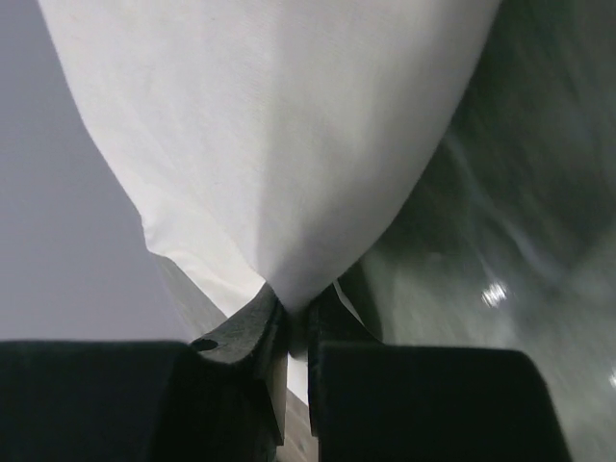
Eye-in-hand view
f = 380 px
From where the picture was taken, the point at 560,221 is about 3.4 inches away.
The estimated depth of the point at 61,317 from the camera is 18.0 inches.
When the point at 358,174 and the point at 74,176 are compared by distance to the camera, the closer is the point at 358,174.
Between the point at 413,155 and the point at 212,303, the lens is nearest to the point at 413,155.
The point at 421,361 is at a depth of 1.3 inches.
The segment joining the point at 560,221 and the point at 61,317 has a length of 21.1 inches.
